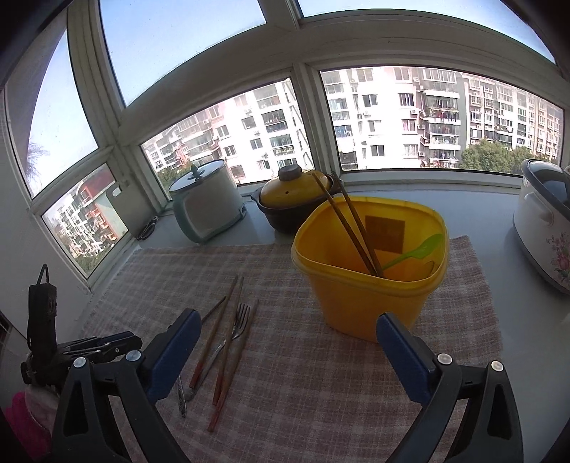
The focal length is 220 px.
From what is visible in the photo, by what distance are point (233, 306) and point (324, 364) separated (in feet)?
0.586

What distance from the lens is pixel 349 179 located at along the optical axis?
542 millimetres

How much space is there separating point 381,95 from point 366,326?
1.630 ft

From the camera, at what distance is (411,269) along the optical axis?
0.234 meters

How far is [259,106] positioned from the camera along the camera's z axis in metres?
0.489

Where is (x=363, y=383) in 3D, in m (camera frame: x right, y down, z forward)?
(0.088, 0.156, 0.208)

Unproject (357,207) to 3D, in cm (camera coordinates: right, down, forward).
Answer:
(8.2, -4.7, 24.3)

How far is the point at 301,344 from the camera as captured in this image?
0.271 metres

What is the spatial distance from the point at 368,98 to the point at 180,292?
609mm

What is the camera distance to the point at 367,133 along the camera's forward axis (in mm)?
470

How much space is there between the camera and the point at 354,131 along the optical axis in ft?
1.563

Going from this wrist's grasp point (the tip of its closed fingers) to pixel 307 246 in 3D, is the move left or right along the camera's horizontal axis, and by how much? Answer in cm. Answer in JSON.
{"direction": "right", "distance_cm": 2.0}

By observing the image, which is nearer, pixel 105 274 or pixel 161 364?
pixel 161 364

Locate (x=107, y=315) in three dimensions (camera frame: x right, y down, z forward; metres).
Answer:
(-0.477, 0.179, 0.416)

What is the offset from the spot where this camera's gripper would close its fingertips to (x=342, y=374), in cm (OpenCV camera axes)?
(6.5, 11.4, 9.5)

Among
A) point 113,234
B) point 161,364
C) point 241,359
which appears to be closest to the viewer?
point 161,364

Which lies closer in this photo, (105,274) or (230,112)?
(230,112)

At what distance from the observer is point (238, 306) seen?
1.142 ft

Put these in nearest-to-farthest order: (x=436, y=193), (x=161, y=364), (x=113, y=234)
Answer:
(x=161, y=364)
(x=436, y=193)
(x=113, y=234)

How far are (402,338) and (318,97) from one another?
0.505m

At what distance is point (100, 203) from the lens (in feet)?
1.962

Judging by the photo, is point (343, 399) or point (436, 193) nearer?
point (343, 399)

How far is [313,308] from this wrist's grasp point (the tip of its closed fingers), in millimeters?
191

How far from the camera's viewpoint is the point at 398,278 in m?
0.259

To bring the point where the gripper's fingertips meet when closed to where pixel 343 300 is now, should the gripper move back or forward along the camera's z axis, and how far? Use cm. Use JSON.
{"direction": "forward", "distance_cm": 6.3}

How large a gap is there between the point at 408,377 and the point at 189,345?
0.098 meters

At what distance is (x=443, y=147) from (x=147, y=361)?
2.162 ft
